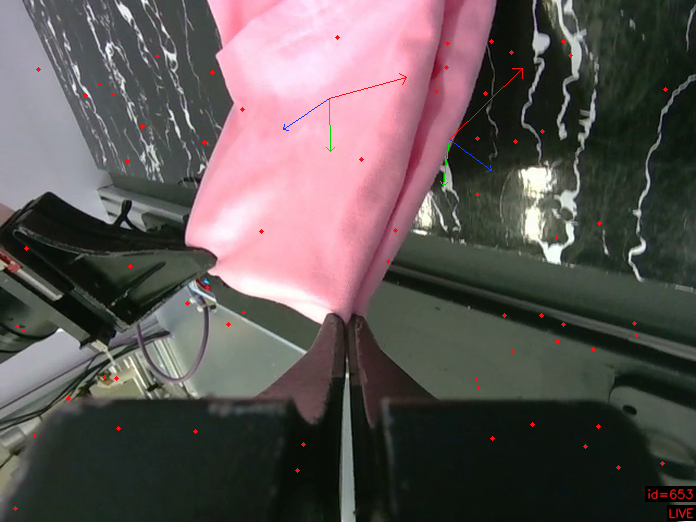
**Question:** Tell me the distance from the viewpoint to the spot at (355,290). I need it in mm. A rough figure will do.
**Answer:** It's about 154 millimeters away.

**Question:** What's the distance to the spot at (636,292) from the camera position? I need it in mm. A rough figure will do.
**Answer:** 197 millimeters.

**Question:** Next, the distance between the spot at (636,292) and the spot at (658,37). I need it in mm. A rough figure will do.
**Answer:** About 108 millimeters.

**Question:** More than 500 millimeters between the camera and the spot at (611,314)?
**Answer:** no

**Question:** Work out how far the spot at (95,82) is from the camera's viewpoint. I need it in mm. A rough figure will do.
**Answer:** Depth: 531 millimeters.

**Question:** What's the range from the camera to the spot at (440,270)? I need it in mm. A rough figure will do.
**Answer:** Depth: 280 millimeters.

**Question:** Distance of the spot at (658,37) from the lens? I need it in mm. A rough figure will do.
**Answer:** It's about 149 millimeters away.

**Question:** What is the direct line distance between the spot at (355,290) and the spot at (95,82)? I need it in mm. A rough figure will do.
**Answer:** Looks like 552 millimeters.

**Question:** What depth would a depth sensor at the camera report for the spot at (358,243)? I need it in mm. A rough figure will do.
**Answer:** It's about 161 millimeters away.

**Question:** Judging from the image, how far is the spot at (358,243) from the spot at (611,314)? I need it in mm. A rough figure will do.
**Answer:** Estimated: 145 millimeters.

